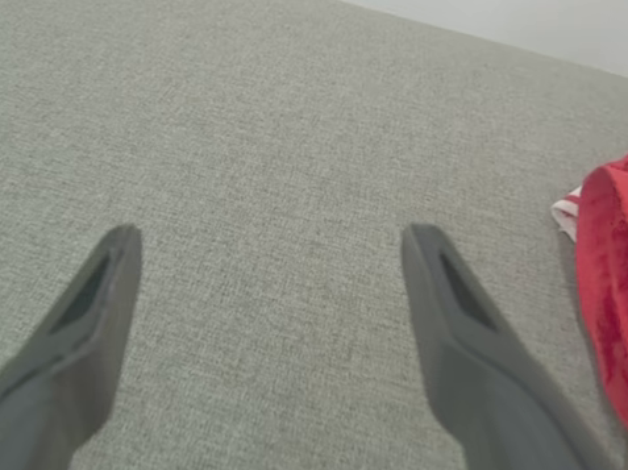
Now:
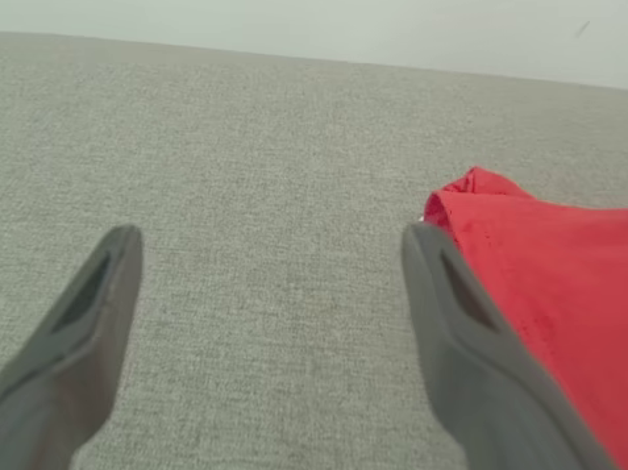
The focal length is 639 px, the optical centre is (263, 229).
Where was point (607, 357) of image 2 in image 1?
out of view
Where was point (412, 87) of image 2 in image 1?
[550, 71]
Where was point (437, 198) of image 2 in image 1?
[604, 172]
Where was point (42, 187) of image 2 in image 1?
[196, 99]
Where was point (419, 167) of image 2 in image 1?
[560, 146]
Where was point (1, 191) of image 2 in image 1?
[157, 95]
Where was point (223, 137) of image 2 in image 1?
[368, 83]
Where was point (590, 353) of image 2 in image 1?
out of view
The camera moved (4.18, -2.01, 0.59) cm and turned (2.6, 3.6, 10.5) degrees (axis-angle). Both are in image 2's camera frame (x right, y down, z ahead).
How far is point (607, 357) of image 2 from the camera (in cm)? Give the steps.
Match in image 1: out of view, so can't triangulate
Depth ≈ 19.0 cm
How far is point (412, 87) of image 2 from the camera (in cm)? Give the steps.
Match in image 1: (550, 71)
Lens distortion: small
With the camera's turn undone = (550, 71) rotated by (-2.6, -3.6, -10.5) degrees = (471, 61)
Shift in x = 471 − 412 = 59 px
Pixels from centre = 471 − 263 = 208 px
Depth = (focal length × move right − pixels from centre × move ahead) ÷ shift = (639 × 4.18 − 208 × 0.59) ÷ 59 = (2671.02 − 122.72) ÷ 59 = 2548.3 ÷ 59 = 43.2 cm
